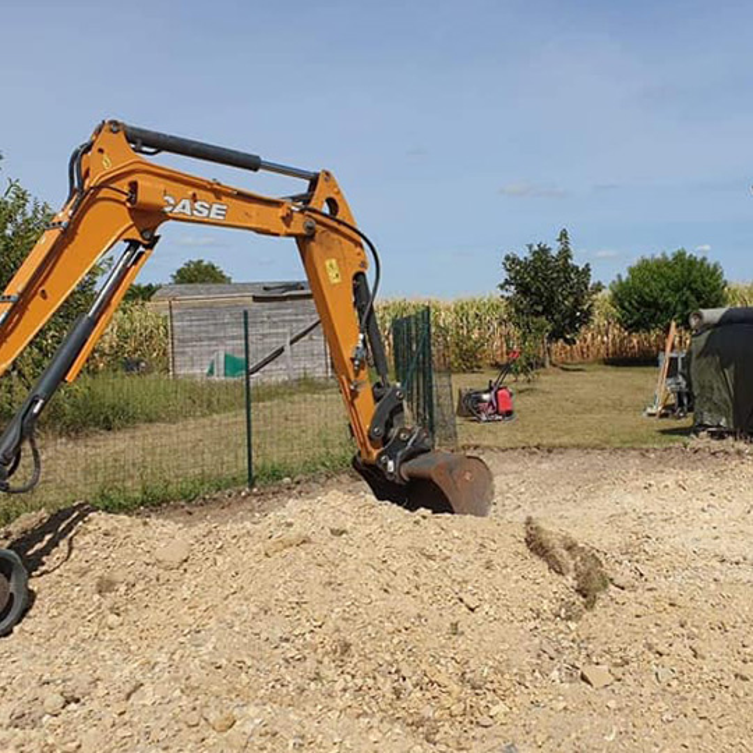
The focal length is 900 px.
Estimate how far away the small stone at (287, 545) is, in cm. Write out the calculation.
Endpoints: (264, 552), (309, 537)
Physical size ~ 33.1 cm
Size in pixels = sqrt((309 - 264)**2 + (552 - 537)**2) = 47 px
Distance from the camera = focal length * physical size / size in pixels = 900 * 33.1 / 47 = 633.8 cm
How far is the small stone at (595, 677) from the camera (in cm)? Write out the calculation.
Endpoints: (580, 677), (613, 677)
Physical size ~ 18.1 cm
Size in pixels = 613 - 580 = 33 px
Distance from the camera = focal length * physical size / size in pixels = 900 * 18.1 / 33 = 493.6 cm
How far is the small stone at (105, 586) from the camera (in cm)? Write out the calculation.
Endpoints: (94, 585), (119, 585)
Physical size ~ 16.6 cm
Size in pixels = 119 - 94 = 25 px
Distance from the camera = focal length * physical size / size in pixels = 900 * 16.6 / 25 = 597.6 cm
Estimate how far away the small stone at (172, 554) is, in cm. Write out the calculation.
Endpoints: (155, 554), (190, 554)
Physical size ~ 25.0 cm
Size in pixels = 190 - 155 = 35 px
Distance from the camera = focal length * physical size / size in pixels = 900 * 25.0 / 35 = 642.9 cm
